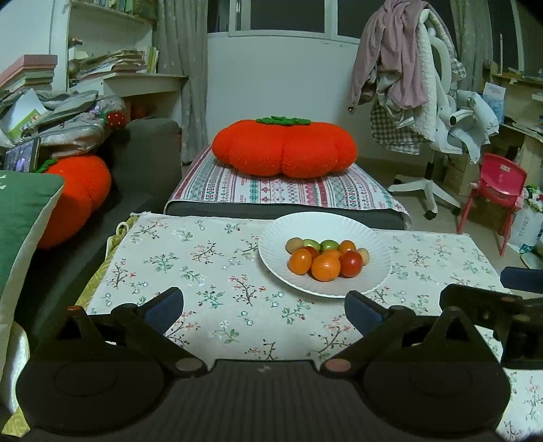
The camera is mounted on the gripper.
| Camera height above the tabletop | 11 in. |
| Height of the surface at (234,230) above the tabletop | 0 in. |
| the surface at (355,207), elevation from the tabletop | 1 in. |
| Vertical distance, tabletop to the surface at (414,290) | 0 in. |
